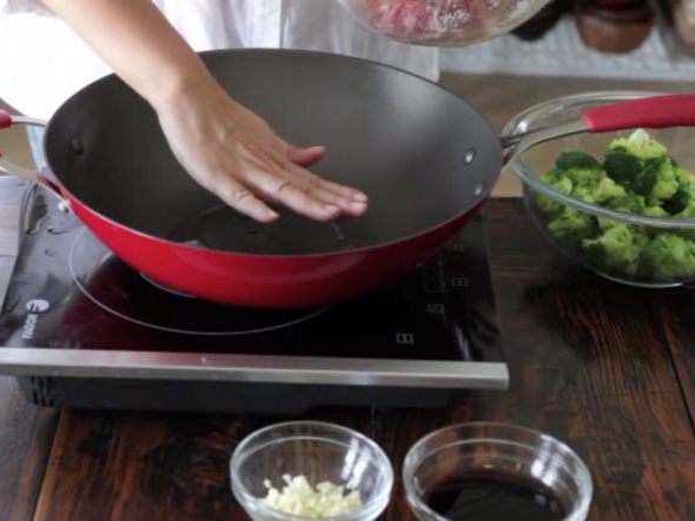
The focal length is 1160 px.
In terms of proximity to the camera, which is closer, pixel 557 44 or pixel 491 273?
pixel 491 273

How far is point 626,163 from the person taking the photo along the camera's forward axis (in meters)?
1.11

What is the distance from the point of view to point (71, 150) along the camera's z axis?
3.28ft

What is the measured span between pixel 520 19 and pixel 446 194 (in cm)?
17

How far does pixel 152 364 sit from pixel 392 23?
15.0 inches

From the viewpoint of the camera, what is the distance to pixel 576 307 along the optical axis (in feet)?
3.48

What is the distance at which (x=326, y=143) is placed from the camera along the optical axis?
112cm

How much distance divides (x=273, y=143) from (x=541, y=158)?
32cm

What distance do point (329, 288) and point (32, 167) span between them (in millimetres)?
1528

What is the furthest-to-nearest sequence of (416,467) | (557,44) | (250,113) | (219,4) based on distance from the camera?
(557,44) > (219,4) > (250,113) > (416,467)

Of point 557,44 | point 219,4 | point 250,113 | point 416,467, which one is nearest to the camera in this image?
point 416,467

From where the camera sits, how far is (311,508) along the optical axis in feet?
2.62

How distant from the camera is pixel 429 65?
142 centimetres

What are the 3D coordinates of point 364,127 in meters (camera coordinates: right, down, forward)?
(0.02, -0.13, 1.12)

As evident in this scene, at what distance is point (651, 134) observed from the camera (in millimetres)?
1235

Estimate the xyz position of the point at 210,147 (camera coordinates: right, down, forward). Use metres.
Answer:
(-0.11, -0.09, 0.96)

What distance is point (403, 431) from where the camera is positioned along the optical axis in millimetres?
905

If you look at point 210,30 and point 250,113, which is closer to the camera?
point 250,113

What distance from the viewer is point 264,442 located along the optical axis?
849mm

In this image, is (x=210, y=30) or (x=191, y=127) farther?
(x=210, y=30)

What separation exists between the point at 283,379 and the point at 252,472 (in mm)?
74

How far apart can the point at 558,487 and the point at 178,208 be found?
1.44 feet

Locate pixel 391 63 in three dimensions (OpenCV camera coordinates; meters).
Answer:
(0.05, -0.23, 1.37)
